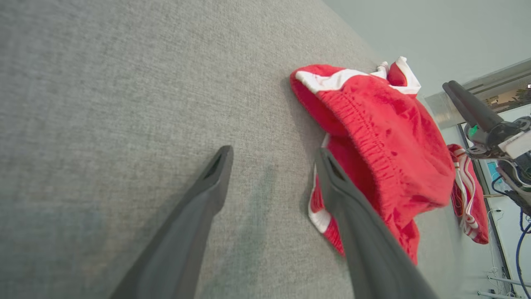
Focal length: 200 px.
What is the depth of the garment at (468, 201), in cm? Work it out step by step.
Actual span ≈ 18.2 cm
Edges: (457, 144), (476, 242)
Span in pixels = √((476 − 457)² + (242 − 144)²) = 100 px
Depth = focal length × actual span / span in pixels = 200 × 18.2 / 100 = 36.4 cm
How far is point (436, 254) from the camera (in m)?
0.26
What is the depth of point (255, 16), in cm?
15.3
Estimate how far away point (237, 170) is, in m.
0.11
